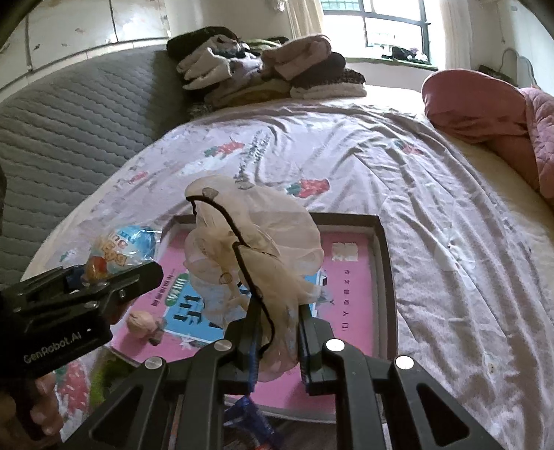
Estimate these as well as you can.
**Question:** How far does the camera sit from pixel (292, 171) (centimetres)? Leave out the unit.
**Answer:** 42.4

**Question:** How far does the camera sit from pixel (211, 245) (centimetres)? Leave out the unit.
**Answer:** 11.3

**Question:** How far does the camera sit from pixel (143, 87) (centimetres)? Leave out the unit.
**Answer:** 84.3

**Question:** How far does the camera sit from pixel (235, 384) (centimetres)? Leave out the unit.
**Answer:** 6.0

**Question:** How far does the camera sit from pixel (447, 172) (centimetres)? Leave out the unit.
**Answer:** 35.3

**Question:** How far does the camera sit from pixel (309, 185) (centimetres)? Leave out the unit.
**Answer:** 38.4

